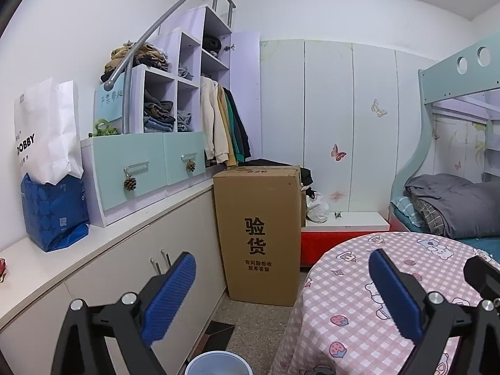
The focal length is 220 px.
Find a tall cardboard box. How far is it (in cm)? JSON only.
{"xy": [257, 200], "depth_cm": 108.0}
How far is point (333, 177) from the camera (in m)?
1.722
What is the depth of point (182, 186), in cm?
99.6
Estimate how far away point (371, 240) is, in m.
0.603
